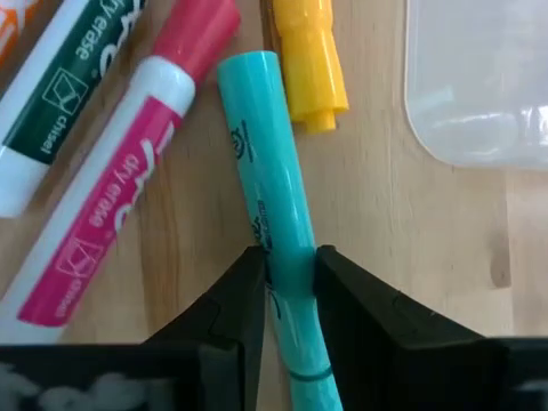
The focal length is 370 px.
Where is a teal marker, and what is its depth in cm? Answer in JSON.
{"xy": [272, 223], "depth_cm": 9.9}
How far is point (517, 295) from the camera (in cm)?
13.1
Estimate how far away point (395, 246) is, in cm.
12.1
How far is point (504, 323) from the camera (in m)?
0.13
